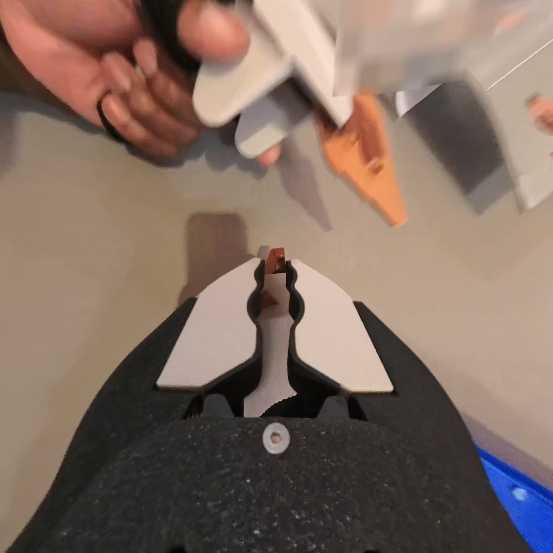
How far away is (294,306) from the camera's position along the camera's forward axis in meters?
0.104

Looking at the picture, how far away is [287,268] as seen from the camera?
0.120 m

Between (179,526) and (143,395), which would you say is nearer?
(179,526)

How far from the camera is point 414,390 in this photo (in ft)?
0.210

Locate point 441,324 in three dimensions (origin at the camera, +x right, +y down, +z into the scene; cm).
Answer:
(14.5, 4.2, 20.3)

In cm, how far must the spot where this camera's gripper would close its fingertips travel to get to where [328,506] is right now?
11.5

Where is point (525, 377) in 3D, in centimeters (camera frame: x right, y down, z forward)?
(22.2, 9.0, 20.7)

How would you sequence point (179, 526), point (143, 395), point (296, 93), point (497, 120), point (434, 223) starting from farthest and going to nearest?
point (434, 223) > point (497, 120) > point (296, 93) > point (143, 395) > point (179, 526)

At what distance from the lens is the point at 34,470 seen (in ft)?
0.547

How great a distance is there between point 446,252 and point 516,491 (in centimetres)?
21.1

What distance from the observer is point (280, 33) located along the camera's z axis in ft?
0.292

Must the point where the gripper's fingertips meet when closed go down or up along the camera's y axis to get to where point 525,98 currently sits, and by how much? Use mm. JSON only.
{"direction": "up", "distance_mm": 114}

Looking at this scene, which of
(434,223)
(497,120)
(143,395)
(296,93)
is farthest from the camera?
(434,223)

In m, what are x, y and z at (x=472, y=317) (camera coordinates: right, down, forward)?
(0.174, 0.037, 0.206)

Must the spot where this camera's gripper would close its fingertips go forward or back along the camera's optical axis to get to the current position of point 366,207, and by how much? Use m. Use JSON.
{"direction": "forward", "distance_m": 0.060}

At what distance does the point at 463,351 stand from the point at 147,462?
248 mm

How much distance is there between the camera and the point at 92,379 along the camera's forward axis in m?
0.174

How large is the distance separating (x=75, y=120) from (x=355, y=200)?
241 mm

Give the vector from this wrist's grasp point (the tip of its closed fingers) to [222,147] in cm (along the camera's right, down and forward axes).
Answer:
(-4.5, -10.0, 5.1)

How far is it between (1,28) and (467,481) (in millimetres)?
257

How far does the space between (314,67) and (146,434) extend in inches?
5.27

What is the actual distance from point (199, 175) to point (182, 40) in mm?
101

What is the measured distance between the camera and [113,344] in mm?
177

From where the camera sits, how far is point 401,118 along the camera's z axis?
213mm

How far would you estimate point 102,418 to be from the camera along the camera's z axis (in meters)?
0.056

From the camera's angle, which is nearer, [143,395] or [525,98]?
[143,395]
